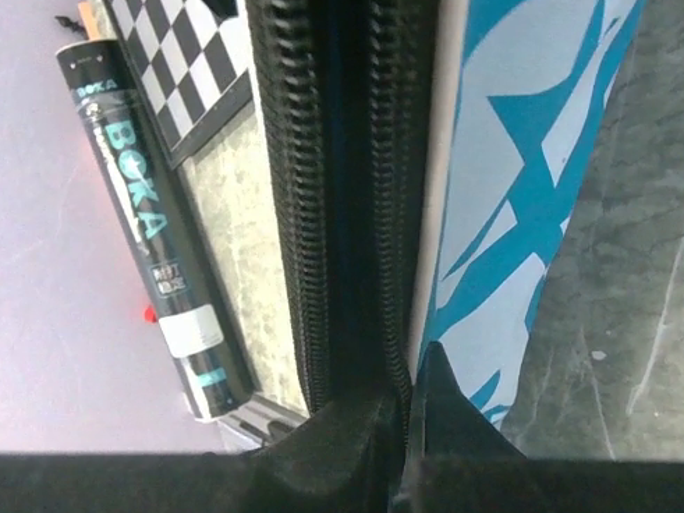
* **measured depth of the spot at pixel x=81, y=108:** 0.626 meters
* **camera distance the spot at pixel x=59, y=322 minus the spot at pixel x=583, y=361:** 0.459 meters
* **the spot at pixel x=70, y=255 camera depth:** 0.756 meters
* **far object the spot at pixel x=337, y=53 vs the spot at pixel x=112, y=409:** the spot at pixel x=112, y=409
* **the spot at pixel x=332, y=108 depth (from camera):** 0.080 meters
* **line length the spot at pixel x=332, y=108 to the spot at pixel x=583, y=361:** 0.258 meters
